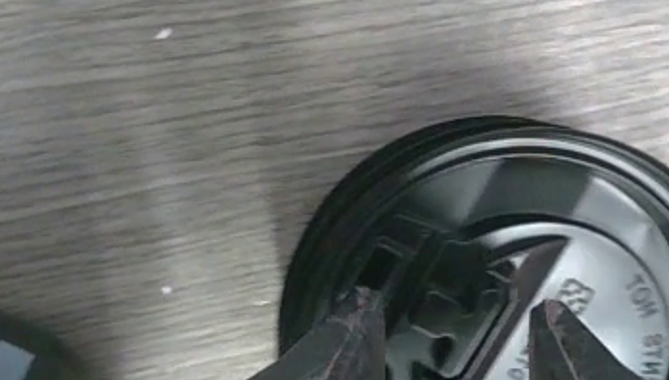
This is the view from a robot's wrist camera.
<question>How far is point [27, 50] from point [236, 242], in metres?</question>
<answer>Best guess: 0.058 m.</answer>
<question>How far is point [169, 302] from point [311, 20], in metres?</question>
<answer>Best guess: 0.072 m.</answer>
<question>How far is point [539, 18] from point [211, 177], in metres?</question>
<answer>Best guess: 0.081 m.</answer>
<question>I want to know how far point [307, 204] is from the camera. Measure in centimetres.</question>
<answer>The camera is 19.4 cm from point [307, 204].</answer>
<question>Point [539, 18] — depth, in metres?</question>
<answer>It's about 0.183 m away.</answer>
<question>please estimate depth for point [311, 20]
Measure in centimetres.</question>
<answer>Depth: 18.2 cm.</answer>
